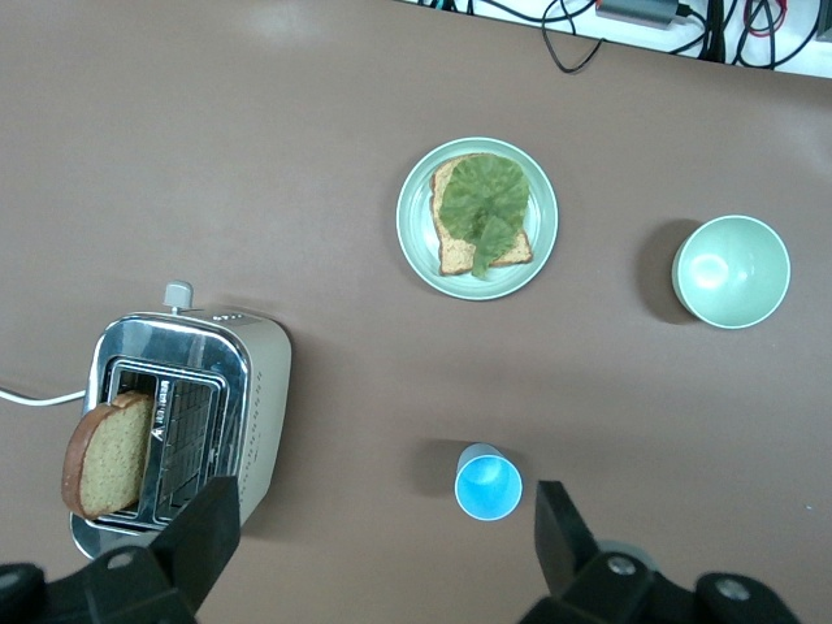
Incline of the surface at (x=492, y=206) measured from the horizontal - 4°
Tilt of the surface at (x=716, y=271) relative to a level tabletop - 8°
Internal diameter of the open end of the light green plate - 18.7 centimetres
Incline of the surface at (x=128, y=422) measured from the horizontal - 77°
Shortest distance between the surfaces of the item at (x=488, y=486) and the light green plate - 17.7 centimetres
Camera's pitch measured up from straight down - 2°
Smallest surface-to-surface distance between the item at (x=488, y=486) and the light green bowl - 28.4 centimetres
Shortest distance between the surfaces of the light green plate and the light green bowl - 14.1 centimetres
